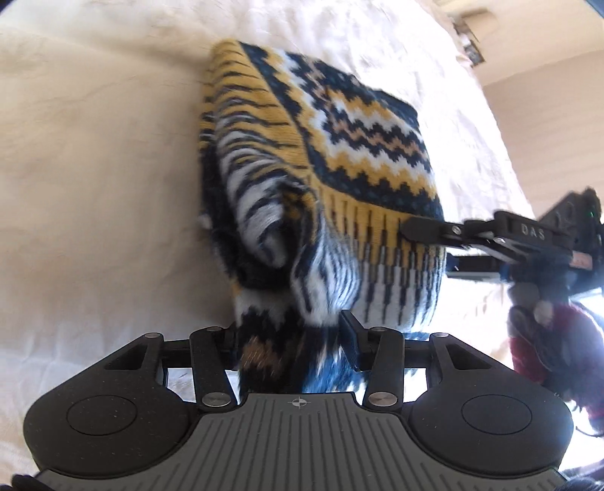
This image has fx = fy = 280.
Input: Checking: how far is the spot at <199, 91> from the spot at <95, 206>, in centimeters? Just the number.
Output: 9.6
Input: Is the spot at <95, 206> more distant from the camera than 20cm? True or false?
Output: false
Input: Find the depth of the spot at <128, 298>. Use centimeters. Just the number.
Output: 12.3
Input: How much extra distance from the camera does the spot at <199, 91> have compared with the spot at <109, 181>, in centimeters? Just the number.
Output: 3.2
